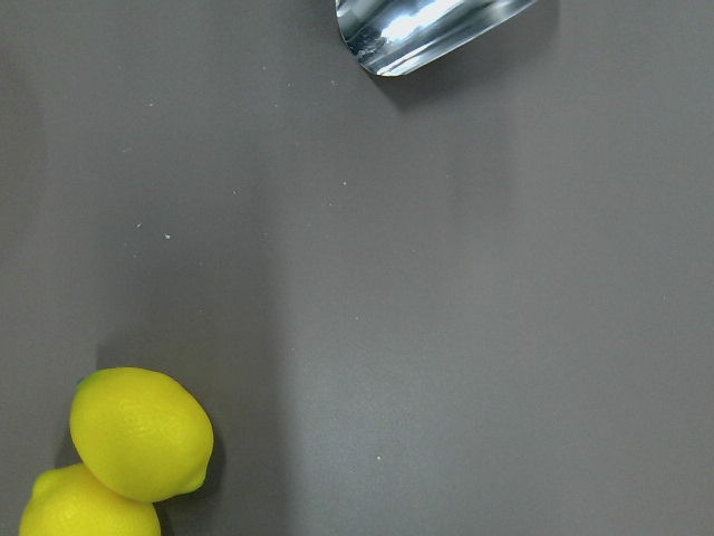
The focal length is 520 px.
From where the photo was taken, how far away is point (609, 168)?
328mm

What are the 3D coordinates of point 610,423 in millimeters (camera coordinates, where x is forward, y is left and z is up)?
(341, -167, -104)

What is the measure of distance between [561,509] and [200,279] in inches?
11.21

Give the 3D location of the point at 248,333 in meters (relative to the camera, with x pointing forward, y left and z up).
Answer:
(0.337, 0.072, -0.044)

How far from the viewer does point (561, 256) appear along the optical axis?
1.090 ft

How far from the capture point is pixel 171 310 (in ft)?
1.104

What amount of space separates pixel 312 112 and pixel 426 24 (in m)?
0.085

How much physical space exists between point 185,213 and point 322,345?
4.83 inches

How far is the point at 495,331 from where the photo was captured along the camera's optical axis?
0.336 metres

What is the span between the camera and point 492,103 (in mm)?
325

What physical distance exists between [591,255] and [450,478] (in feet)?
0.570

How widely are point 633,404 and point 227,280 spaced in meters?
0.279

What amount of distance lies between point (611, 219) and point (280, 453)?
0.868 ft

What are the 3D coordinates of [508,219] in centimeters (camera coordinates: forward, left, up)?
(33.1, -9.6, 3.0)

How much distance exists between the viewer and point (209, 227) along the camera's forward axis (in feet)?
1.089

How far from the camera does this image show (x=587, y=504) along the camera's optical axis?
0.345 m

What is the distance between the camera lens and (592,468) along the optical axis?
343 mm

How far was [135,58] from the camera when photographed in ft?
1.064
